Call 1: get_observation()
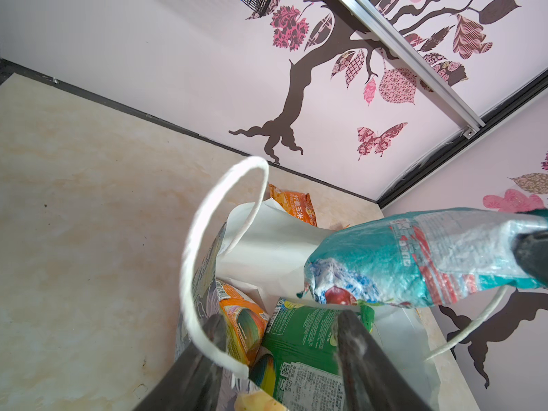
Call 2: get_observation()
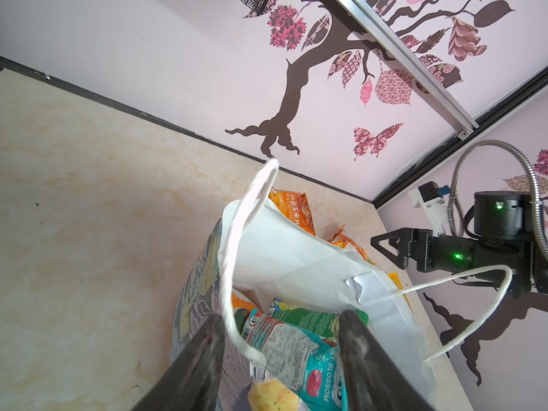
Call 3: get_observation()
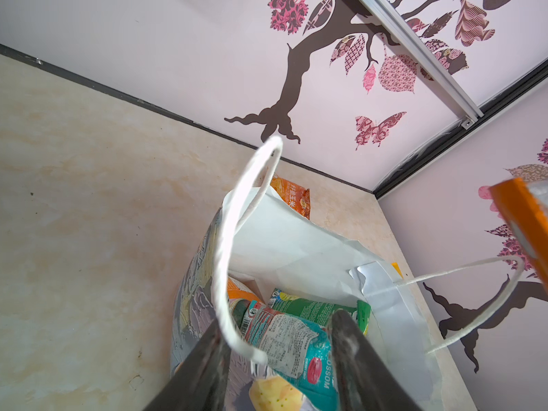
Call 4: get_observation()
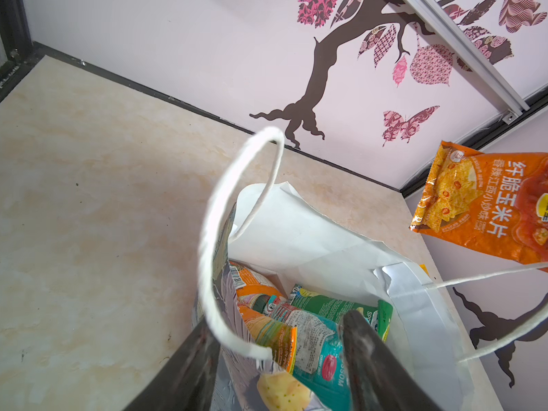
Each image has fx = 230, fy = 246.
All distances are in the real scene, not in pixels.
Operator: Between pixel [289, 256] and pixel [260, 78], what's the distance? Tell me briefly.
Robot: Around 44.1 cm.
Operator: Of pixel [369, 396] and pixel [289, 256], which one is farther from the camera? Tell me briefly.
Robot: Pixel [289, 256] is further away.
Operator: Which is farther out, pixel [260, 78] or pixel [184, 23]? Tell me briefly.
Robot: Pixel [260, 78].
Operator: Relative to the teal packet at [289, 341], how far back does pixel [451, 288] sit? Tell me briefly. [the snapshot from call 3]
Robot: The gap is 52.6 cm.
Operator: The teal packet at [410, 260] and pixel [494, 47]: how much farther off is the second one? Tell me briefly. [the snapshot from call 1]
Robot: 44.4 cm behind.
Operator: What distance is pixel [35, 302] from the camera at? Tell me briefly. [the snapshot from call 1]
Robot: I'd say 28.8 cm.
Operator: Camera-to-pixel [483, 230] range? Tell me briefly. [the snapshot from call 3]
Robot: Maybe 70.8 cm.
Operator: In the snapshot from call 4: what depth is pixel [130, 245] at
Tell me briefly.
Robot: Its depth is about 35.2 cm.
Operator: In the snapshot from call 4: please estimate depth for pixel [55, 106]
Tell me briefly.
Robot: Somewhere near 39.6 cm.
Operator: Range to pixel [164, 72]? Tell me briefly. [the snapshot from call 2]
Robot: Estimated at 50.5 cm.
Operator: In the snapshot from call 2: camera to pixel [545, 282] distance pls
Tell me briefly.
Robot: Looks like 28.3 cm.
